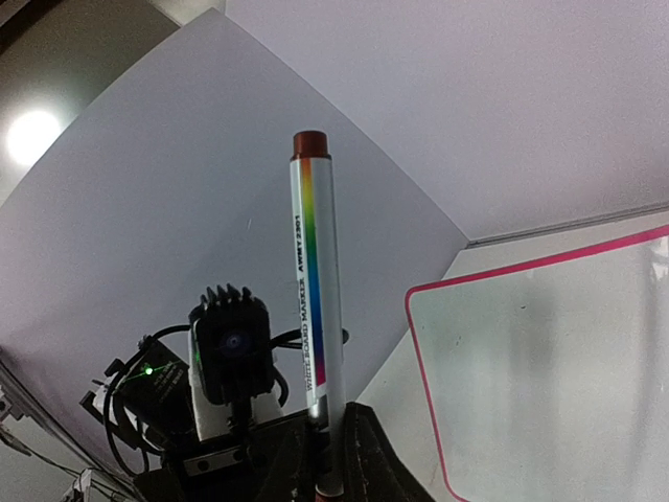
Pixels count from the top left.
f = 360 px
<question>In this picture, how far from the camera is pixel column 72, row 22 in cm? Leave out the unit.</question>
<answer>77</answer>
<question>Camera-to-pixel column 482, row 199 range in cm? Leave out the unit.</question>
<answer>80</answer>
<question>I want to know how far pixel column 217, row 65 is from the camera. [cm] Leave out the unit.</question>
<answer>81</answer>
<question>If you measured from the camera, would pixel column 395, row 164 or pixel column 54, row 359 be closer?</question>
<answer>pixel column 54, row 359</answer>
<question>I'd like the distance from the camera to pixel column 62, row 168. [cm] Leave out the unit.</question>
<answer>67</answer>
